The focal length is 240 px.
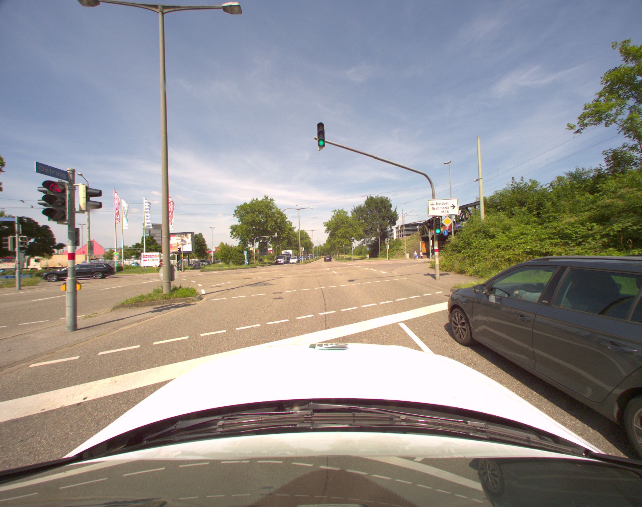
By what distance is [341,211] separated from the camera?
6084 centimetres

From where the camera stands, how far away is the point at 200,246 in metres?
52.9

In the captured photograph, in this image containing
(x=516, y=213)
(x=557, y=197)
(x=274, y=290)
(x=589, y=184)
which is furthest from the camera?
(x=516, y=213)

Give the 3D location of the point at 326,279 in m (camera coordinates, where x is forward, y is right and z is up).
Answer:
(14.20, 0.08, -1.57)

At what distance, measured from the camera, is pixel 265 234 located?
5154cm

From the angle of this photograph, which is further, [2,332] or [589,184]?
[589,184]

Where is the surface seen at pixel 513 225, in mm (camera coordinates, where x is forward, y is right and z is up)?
(14708, 11505, 1579)

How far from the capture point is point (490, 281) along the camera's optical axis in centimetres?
334

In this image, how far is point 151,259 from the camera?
120ft

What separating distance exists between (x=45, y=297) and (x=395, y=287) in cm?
1565

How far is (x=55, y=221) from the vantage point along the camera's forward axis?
4898mm

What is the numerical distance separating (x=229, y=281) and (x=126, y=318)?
8.54 meters

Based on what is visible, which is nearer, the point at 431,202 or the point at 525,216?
the point at 431,202

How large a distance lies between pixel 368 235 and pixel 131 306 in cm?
6178

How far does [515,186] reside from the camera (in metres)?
19.7

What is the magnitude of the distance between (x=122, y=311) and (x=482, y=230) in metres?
19.3

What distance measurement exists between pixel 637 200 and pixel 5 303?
24.3 metres

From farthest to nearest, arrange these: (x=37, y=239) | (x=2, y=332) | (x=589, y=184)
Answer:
(x=37, y=239), (x=589, y=184), (x=2, y=332)

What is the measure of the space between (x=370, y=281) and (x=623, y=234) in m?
9.27

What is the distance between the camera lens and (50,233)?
35968 mm

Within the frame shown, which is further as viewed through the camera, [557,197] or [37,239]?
[37,239]

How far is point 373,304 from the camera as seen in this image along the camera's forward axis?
6.93 meters

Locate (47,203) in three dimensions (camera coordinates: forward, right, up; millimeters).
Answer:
(4782, -5524, 964)
